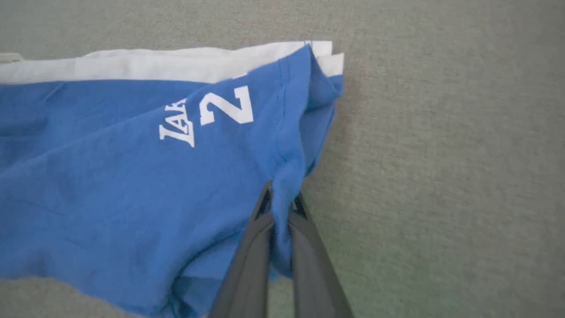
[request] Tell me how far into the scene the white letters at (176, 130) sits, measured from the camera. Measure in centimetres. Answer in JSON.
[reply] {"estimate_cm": 12.0}
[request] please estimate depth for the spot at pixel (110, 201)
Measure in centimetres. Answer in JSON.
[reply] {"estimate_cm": 11.7}
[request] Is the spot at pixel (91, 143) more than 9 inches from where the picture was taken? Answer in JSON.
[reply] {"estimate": false}
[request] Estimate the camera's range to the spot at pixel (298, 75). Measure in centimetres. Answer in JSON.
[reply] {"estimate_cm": 10.8}
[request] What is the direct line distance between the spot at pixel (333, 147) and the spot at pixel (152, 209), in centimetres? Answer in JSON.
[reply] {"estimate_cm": 10.5}
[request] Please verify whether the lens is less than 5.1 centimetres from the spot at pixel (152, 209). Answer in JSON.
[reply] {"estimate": false}
